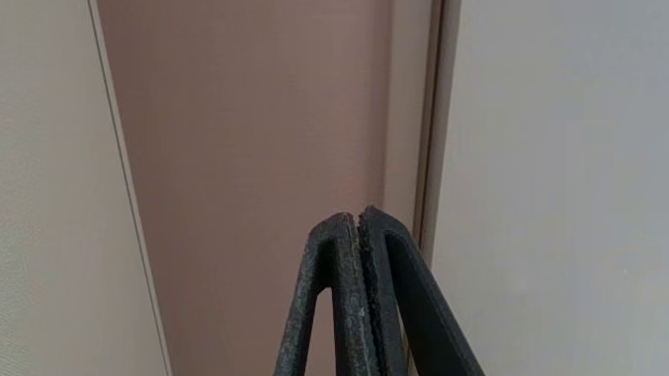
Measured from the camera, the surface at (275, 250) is 68.5 cm away.
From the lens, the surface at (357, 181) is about 65.5 cm away.
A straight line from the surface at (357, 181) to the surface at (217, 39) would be 19.1 cm long.
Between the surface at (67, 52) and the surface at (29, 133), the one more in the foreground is the surface at (29, 133).
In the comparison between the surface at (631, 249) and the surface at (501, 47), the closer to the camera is the surface at (501, 47).
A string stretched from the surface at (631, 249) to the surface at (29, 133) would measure 60.8 cm.
